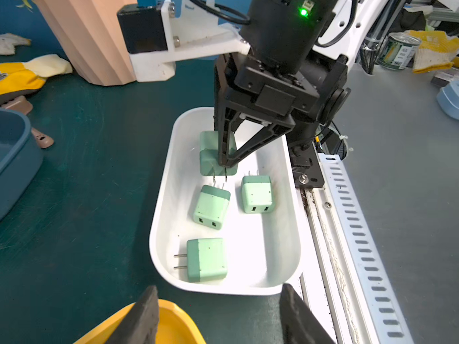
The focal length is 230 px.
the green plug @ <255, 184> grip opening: 4.0 cm
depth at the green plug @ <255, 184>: 30.7 cm
